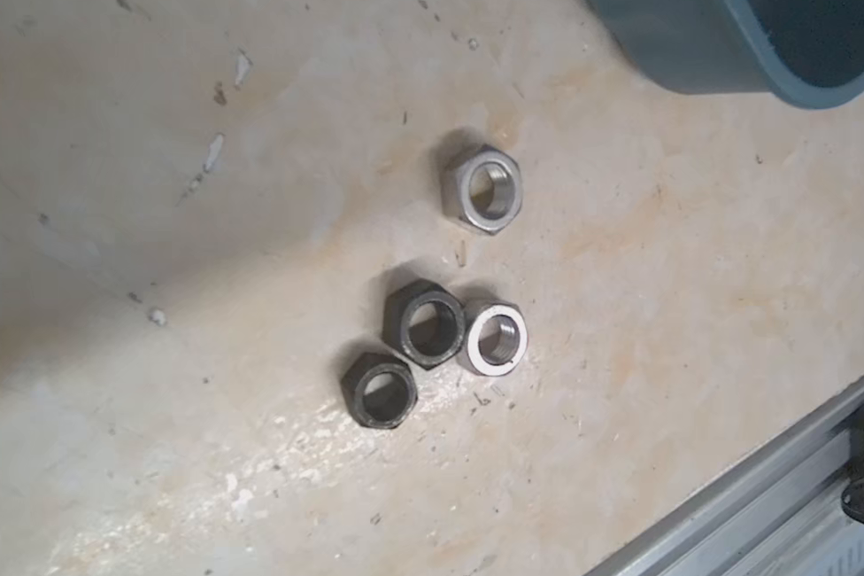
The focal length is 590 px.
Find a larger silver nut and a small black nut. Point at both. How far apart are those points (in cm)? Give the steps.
Larger silver nut: pixel (480, 181), depth ≈ 19.8 cm
Small black nut: pixel (380, 392), depth ≈ 19.0 cm
Difference in the image plane ≈ 7.3 cm
Depth difference = 19.8 - 19.0 = 0.8 cm
Distance = √(difference in the image plane² + depth difference²) = √(7.3² + 0.8²) = 7.3 cm
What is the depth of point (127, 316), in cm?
15.4
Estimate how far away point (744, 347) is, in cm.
29.3
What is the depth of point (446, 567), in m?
0.225
